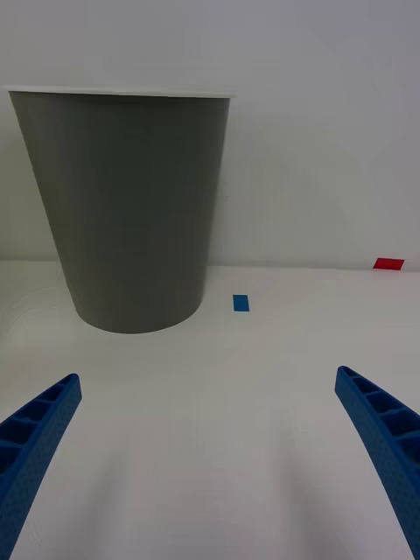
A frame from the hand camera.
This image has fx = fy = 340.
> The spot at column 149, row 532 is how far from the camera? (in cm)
Its depth is about 20.2 centimetres.
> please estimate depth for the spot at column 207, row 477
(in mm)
The depth is 234 millimetres.
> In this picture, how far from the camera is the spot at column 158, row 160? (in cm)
Roughly 28.1 centimetres.
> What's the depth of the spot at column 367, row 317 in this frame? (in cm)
About 41.8 centimetres.
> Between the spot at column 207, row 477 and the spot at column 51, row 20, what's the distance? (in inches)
Around 19.2 inches, point to point.
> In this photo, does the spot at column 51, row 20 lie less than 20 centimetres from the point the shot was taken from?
No
